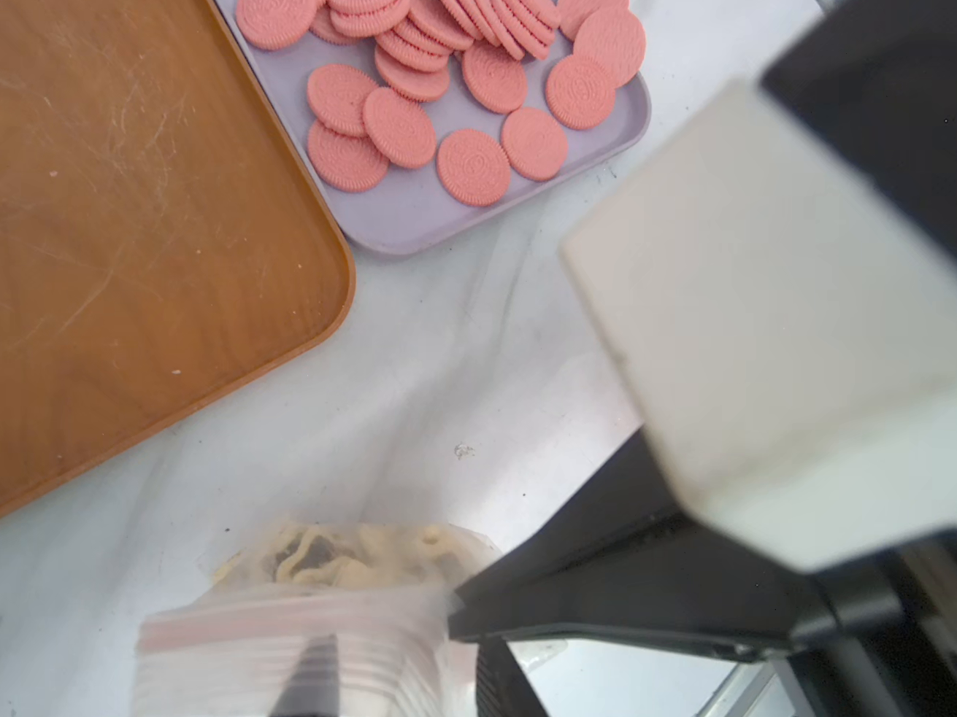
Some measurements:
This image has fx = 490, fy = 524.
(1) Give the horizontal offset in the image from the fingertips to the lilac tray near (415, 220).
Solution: Right 0.2 centimetres
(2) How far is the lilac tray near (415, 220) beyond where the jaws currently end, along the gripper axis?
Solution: Approx. 20.8 centimetres
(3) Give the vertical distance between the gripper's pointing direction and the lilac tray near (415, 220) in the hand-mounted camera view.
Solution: Up 4.5 centimetres
